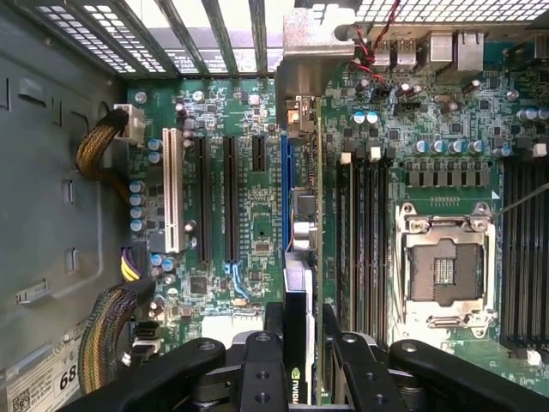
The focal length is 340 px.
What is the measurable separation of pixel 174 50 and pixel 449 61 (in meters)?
0.171

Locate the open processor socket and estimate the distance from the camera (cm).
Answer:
(446, 267), 24.9 cm

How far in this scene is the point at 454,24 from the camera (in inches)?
8.12

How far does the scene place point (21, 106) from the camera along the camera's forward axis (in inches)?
5.96

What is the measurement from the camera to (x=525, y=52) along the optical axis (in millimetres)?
231

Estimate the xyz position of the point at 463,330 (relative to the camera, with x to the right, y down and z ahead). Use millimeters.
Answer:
(142, 91, 252)

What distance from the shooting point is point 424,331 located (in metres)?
0.251

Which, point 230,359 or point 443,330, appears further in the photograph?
point 443,330

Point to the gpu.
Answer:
[302,258]

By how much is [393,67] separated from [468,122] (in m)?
0.070

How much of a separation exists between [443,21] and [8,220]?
25.6 cm

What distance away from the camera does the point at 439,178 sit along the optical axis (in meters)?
0.239

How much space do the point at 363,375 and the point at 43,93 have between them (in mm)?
187

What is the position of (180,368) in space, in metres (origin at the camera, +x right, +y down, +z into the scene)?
(-0.026, 0.044, 0.094)

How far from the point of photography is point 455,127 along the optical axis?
0.797 feet

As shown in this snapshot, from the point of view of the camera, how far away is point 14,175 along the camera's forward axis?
14.7 centimetres

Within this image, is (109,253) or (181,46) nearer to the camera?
(181,46)

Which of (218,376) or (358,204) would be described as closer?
(218,376)

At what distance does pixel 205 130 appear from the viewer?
0.796 feet
